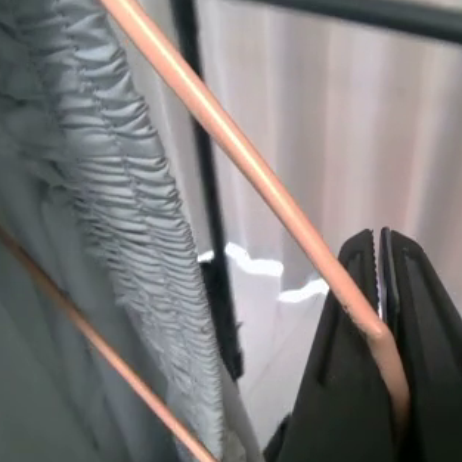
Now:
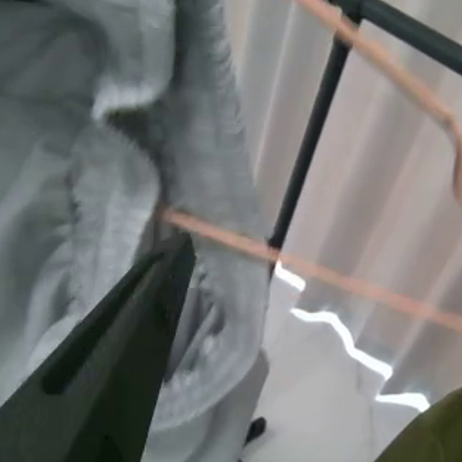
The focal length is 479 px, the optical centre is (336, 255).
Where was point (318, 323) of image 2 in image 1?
[309, 298]
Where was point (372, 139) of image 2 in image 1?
[285, 100]
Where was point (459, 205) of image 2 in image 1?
[397, 134]
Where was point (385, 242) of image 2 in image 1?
[341, 198]
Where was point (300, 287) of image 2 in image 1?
[277, 271]
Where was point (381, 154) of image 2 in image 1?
[300, 112]
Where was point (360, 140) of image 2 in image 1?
[274, 106]
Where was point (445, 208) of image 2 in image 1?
[384, 143]
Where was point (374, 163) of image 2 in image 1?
[296, 124]
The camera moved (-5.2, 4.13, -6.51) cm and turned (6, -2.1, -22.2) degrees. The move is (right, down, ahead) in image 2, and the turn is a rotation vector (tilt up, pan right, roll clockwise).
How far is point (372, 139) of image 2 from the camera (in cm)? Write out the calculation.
In image 1: (285, 100)
Lens distortion: small
With the camera's turn undone = (285, 100) rotated by (-6, 2.1, 22.2) degrees = (354, 149)
Disparity in x = 354 - 372 = -18 px
Pixels from centre = 354 - 336 = 18 px
Depth = (focal length × move right - pixels from centre × move ahead) / disparity = (479 × (-5.2) - 18 × (-6.51)) / (-18) = (-2490.8 - (-117.18)) / (-18) = -2373.62 / (-18) = 131.9 cm
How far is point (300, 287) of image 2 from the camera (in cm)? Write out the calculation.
In image 1: (277, 271)
Lens distortion: small
With the camera's turn undone = (277, 271) rotated by (-6, 2.1, 22.2) degrees = (283, 300)
Disparity in x = 283 - 300 = -17 px
Pixels from centre = 283 - 336 = -53 px
Depth = (focal length × move right - pixels from centre × move ahead) / disparity = (479 × (-5.2) - (-53) × (-6.51)) / (-17) = (-2490.8 - 345.03) / (-17) = -2835.83 / (-17) = 166.8 cm
